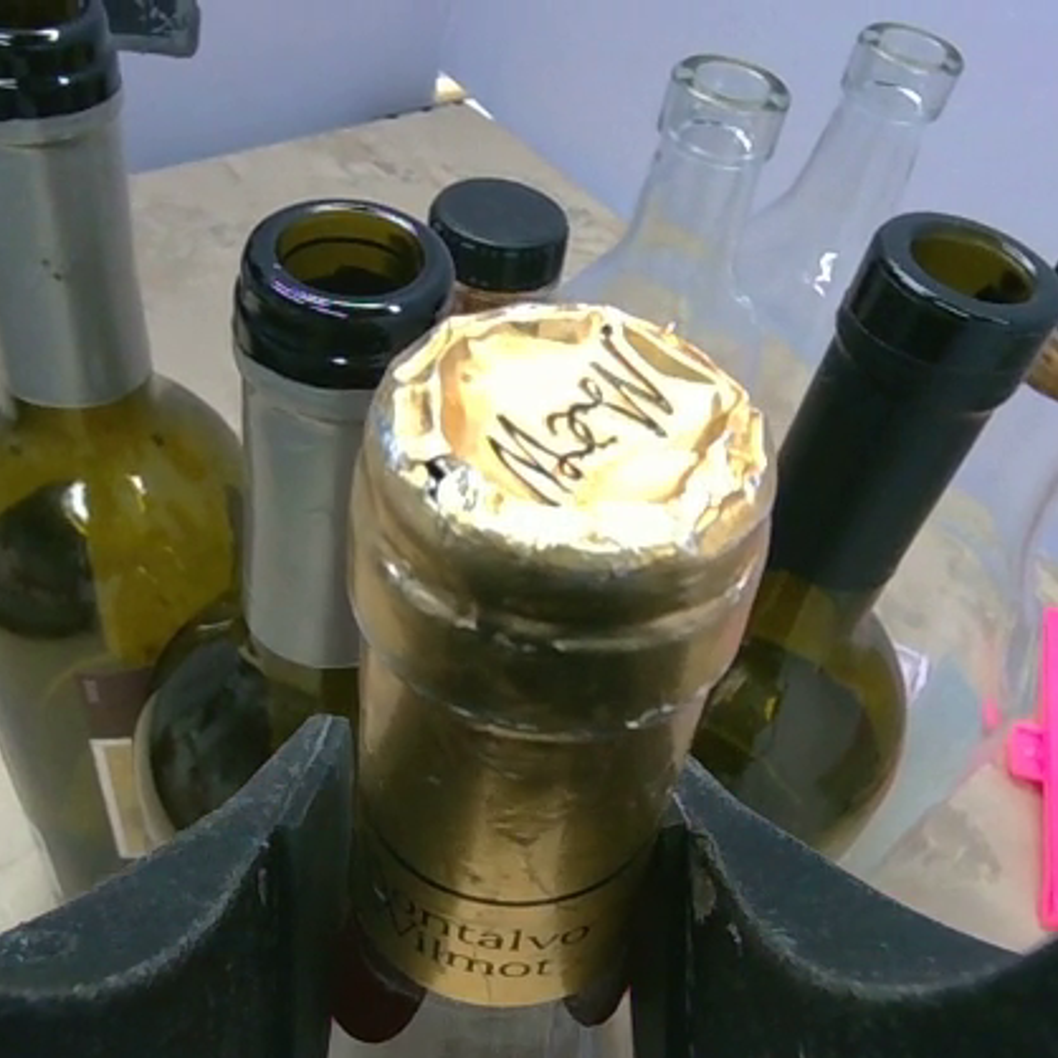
Input: To get the dark wine bottle at x=955, y=297 sharp after focusing on the gold foil cap at x=560, y=499, would the focus have to move closer in?
Output: no
Input: In image coordinates where y increases downward, which object has the bigger y value: the gold foil cap at x=560, y=499 or the dark wine bottle at x=955, y=297?
Output: the gold foil cap
Input: If you edit the photo so the dark wine bottle at x=955, y=297 and the gold foil cap at x=560, y=499 trade places, would the dark wine bottle at x=955, y=297 then be on the right or left of the gold foil cap at x=560, y=499?
Output: left
Input: If only the left half of the picture were kept, would the dark wine bottle at x=955, y=297 be cropped out?
Output: yes
